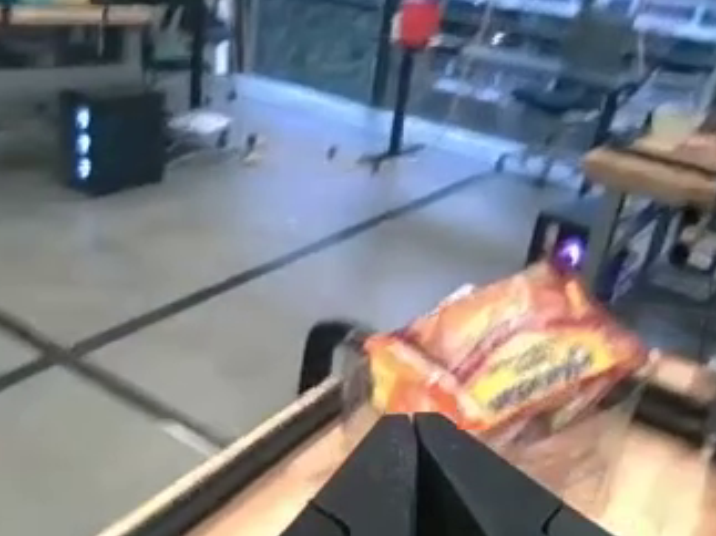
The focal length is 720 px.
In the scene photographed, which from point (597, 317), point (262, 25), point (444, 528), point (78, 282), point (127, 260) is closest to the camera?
point (444, 528)

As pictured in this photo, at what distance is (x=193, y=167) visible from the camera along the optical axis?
172.37 inches

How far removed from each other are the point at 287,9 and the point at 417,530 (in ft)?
18.541

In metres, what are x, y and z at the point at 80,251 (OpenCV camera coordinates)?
(-1.184, -0.067, 3.067)

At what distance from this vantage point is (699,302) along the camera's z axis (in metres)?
2.873

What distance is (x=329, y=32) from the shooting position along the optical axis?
5.284m

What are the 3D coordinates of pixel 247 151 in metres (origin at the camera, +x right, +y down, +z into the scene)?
(-0.730, -0.756, 4.791)

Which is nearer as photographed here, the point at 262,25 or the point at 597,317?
the point at 597,317

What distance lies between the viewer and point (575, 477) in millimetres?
624

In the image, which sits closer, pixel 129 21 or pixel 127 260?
pixel 127 260

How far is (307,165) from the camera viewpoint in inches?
184.75

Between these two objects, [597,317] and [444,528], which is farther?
[597,317]

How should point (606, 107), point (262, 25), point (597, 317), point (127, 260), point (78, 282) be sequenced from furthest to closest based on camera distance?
point (262, 25)
point (606, 107)
point (127, 260)
point (78, 282)
point (597, 317)

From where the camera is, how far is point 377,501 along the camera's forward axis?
0.074 m

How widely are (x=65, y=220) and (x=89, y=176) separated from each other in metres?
0.378

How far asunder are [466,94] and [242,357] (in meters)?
3.106

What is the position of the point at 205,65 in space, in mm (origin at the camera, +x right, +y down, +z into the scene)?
(-1021, -1343, 4886)

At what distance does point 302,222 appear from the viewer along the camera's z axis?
3.745 meters

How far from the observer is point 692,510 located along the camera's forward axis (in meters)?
0.617

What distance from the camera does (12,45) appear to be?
3.601 meters

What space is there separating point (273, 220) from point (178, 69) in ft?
5.410

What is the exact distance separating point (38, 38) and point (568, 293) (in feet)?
12.276

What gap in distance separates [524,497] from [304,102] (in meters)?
5.622
